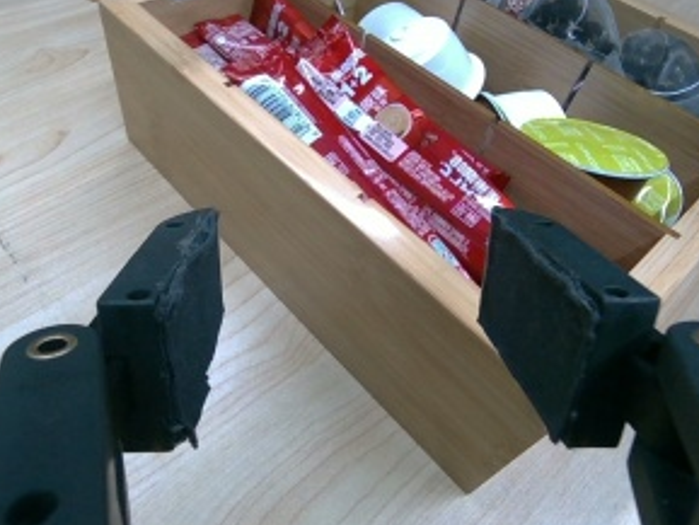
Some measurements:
Along the camera's viewing axis, the point at (226, 460) is 0.18 metres out.
Going straight from the box wall located at (315, 272) to the point at (226, 460) covers 0.07 metres.
Measured from the camera, the point at (472, 267) is 0.19 metres away.
The scene depth at the box wall located at (315, 272) is 0.18 metres.
In terms of distance to the camera, between the point at (400, 436) and the point at (521, 448) the larger belongs to the point at (400, 436).
